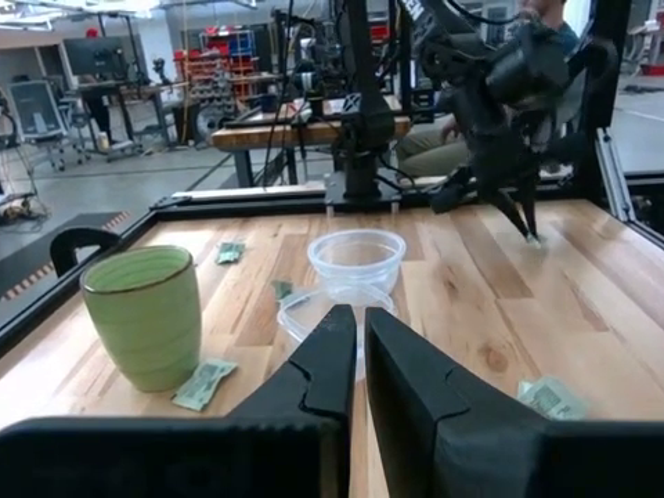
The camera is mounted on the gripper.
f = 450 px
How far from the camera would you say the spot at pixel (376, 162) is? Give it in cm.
Maybe 75.9 cm.

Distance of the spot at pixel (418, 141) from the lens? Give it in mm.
1845 mm from the camera.

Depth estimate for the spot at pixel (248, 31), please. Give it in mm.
It's roughly 4155 mm from the lens.

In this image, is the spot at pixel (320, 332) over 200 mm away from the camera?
No.

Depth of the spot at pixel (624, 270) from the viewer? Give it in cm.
It's 51.9 cm away.

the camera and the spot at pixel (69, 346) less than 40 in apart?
Yes.

